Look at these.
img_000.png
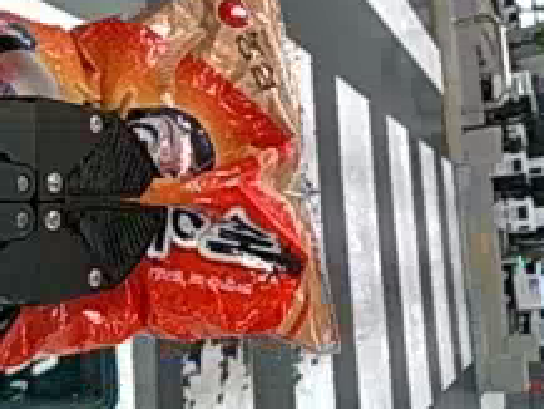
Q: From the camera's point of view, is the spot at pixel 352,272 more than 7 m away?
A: no
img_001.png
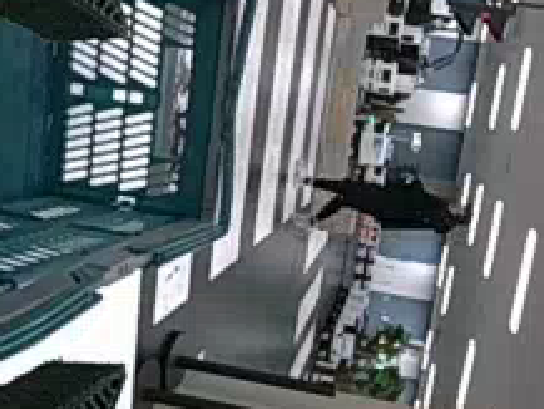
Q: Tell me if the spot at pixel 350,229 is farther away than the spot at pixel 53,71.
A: yes
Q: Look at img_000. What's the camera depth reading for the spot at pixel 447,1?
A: 6.37 m
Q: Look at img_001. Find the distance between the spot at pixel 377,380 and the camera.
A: 10.45 m
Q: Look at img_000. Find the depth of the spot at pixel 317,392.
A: 2.55 m
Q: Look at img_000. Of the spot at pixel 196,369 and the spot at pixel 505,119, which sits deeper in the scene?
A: the spot at pixel 505,119
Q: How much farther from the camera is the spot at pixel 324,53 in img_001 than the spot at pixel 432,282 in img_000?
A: 1.22 m
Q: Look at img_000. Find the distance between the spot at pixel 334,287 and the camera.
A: 2.85 m
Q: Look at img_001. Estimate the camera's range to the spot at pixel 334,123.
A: 7.04 m
